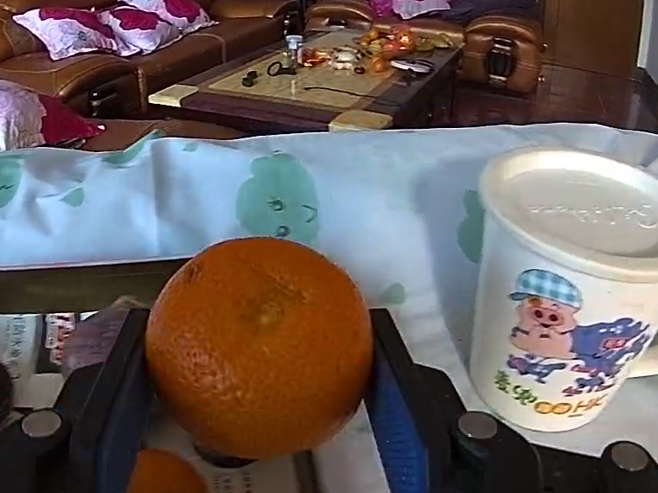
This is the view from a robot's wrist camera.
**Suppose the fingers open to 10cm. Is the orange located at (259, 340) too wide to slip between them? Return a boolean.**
false

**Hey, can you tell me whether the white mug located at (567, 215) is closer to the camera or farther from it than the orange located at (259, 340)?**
farther

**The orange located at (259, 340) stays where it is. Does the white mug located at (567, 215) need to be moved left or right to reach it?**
left

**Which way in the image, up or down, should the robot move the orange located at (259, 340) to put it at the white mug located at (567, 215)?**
up

